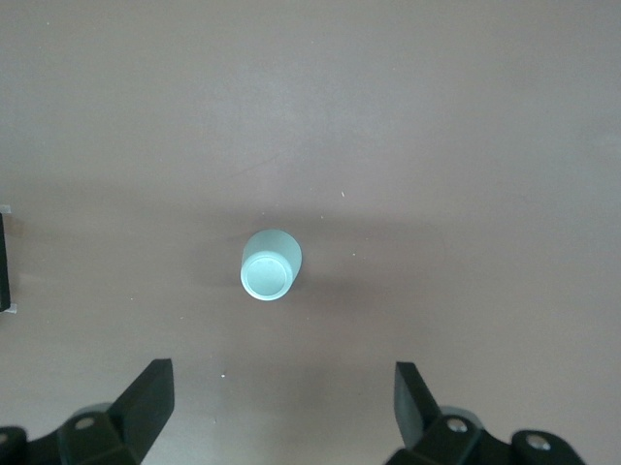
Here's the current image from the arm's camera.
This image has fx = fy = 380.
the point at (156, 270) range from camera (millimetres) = 487
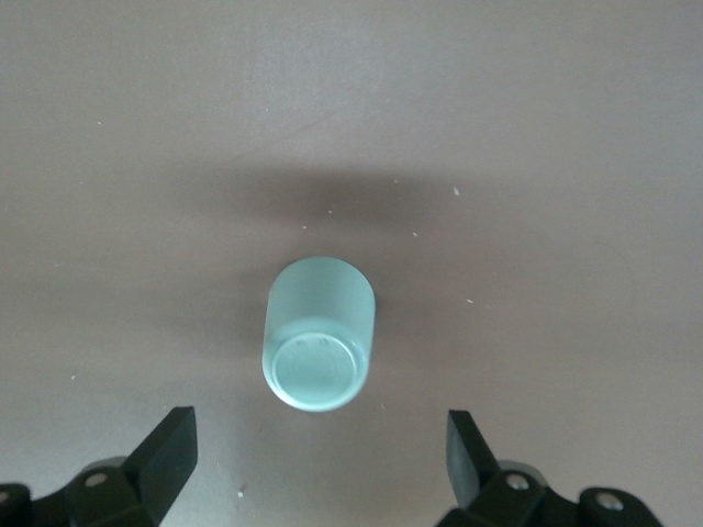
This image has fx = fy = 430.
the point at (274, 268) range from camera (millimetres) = 291
